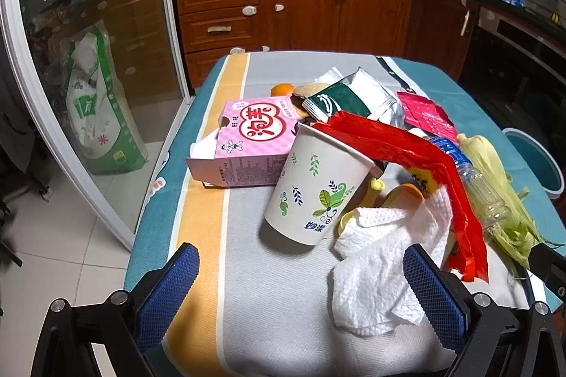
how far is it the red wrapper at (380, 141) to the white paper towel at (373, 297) roughly 10.7 centimeters
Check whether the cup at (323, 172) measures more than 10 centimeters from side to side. No
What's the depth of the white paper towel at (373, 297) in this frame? Roughly 14.9 centimeters from the viewpoint.
